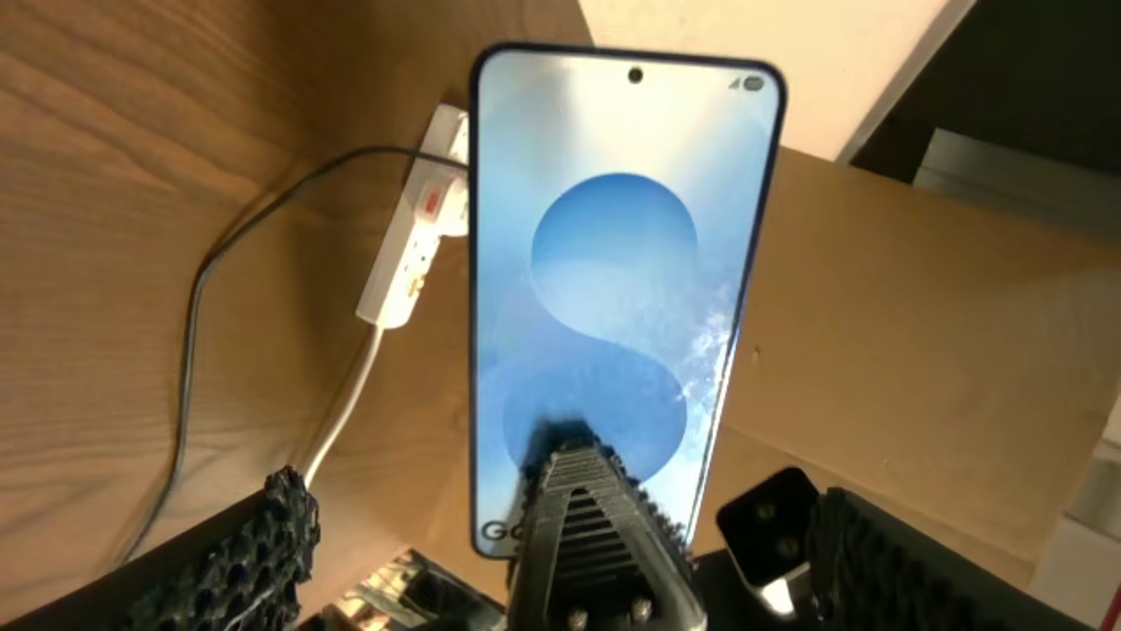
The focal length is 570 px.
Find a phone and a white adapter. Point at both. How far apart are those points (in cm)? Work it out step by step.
Phone: pixel (624, 139), depth ~ 13.4 cm
White adapter: pixel (430, 216), depth ~ 48.7 cm
Difference across the image ~ 13.6 cm
Depth difference = 48.7 - 13.4 = 35.3 cm
Total distance = sqrt(difference across the image**2 + depth difference**2) = sqrt(13.6**2 + 35.3**2) = 37.8 cm
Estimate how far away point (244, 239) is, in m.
0.364
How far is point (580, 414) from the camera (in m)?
0.168
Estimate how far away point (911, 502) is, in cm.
73.1
